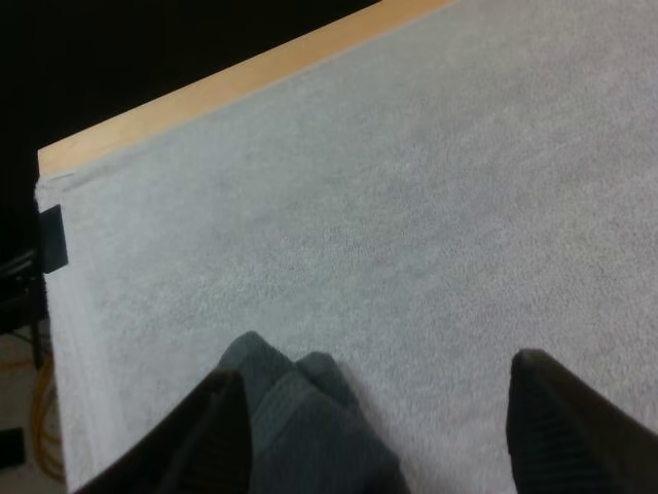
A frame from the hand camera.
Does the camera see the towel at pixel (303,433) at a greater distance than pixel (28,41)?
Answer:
No
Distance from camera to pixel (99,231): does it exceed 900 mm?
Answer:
No
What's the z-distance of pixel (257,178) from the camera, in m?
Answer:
Depth: 0.545 m.
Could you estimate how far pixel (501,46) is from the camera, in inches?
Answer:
Roughly 22.0 in.
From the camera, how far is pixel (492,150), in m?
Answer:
About 0.511 m.
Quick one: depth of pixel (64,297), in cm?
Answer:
The depth is 52.6 cm.
